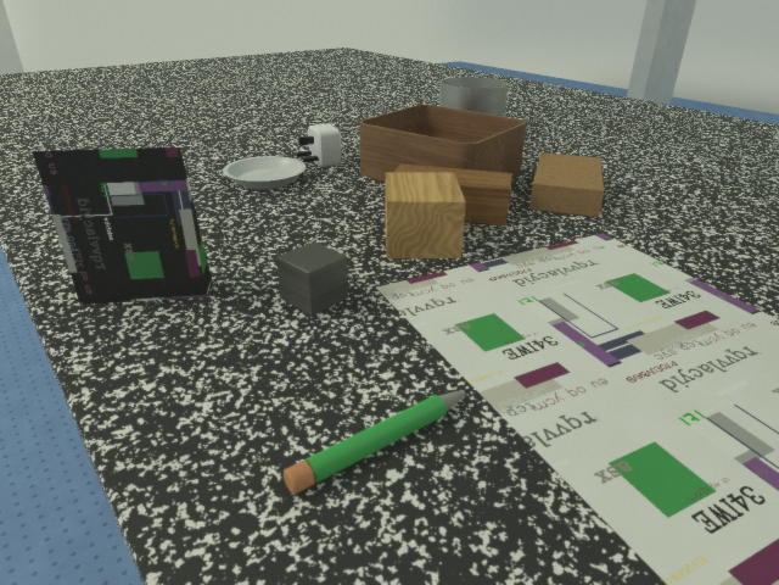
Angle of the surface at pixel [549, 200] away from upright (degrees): 0
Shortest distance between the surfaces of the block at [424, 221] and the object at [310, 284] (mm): 60
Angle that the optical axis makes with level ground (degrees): 30
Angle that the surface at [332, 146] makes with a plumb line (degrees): 0
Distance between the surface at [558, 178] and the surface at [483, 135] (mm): 138
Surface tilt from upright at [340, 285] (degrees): 0
